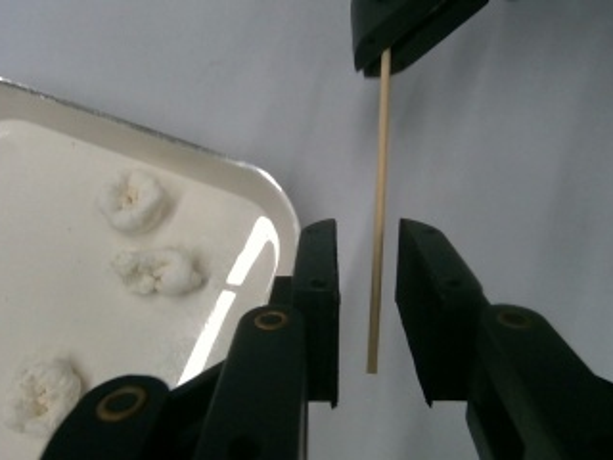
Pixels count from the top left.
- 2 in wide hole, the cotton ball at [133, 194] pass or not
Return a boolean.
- true
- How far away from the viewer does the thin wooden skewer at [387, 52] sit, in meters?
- roughly 0.124 m
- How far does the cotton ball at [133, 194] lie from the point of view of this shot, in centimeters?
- roughly 14.5 cm
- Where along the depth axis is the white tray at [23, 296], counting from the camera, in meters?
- roughly 0.150 m
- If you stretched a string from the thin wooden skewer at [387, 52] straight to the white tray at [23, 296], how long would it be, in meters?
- roughly 0.152 m
